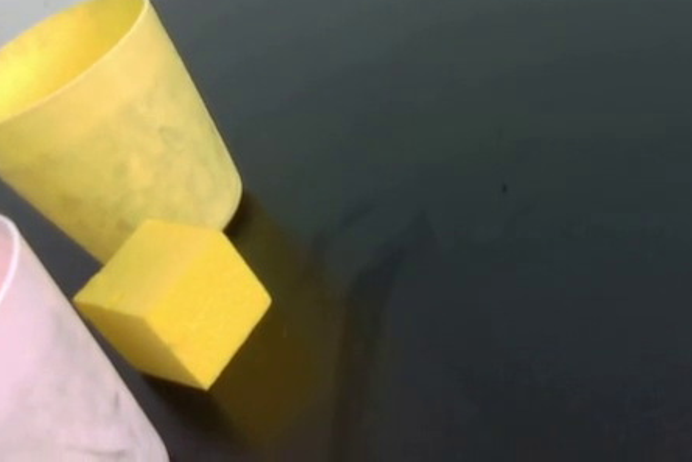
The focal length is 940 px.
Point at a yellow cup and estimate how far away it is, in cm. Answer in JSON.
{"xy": [87, 115], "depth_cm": 27.4}
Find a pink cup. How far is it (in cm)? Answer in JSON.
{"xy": [34, 392], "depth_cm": 20.4}
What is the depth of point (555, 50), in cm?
32.8
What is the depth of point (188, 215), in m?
0.306
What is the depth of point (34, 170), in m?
0.278
